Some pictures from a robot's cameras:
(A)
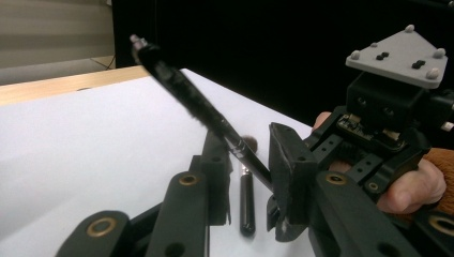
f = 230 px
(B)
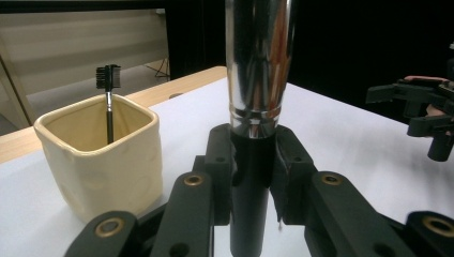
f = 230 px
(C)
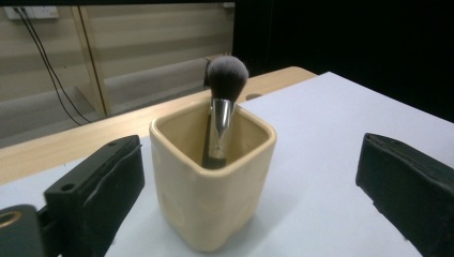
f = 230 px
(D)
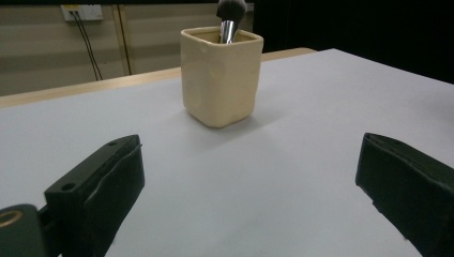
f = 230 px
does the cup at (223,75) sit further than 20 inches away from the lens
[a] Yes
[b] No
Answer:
b
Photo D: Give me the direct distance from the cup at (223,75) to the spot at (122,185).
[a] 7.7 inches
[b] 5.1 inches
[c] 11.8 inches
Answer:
a
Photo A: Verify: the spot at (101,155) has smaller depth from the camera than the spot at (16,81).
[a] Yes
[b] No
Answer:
a
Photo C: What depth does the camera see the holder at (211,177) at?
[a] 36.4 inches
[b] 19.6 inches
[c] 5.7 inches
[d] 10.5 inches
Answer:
c
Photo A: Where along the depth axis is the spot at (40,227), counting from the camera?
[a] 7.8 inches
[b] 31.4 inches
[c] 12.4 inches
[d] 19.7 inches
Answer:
a
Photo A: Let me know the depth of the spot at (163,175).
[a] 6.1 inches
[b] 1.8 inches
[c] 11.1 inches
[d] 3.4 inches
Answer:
c
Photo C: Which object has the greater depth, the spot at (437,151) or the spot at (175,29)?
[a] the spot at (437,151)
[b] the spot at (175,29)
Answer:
b
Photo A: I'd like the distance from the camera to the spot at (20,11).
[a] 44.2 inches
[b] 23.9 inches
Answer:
a
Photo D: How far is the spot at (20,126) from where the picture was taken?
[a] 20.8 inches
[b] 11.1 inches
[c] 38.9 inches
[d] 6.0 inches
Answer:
b
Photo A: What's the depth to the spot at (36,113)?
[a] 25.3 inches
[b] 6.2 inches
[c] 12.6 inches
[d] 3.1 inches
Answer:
c
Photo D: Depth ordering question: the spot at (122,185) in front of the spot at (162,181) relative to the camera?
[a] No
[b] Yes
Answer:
b
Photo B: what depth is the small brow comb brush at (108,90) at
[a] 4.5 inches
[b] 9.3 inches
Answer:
b
